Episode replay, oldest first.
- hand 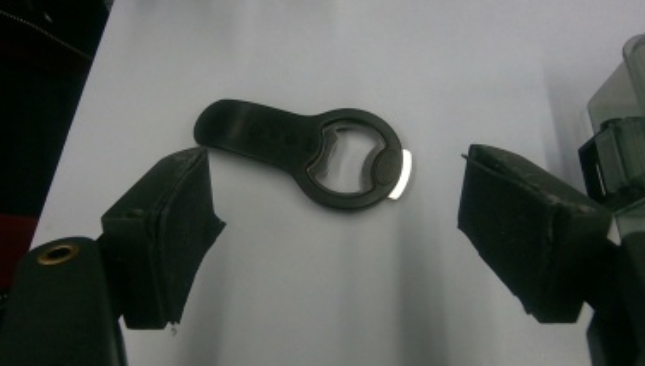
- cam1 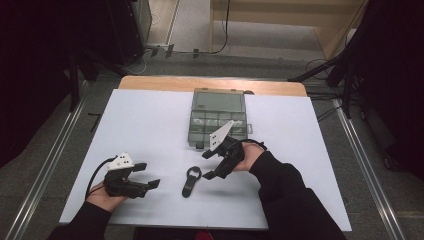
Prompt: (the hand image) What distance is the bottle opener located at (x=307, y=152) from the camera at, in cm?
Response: 15.6

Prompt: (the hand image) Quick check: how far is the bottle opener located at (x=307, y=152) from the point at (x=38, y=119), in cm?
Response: 22.1

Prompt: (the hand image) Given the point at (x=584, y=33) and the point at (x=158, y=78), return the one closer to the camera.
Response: point at (x=584, y=33)

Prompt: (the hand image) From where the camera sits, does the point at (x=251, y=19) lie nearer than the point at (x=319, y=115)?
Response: No

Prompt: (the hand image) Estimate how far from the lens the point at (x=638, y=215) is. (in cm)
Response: 12.7

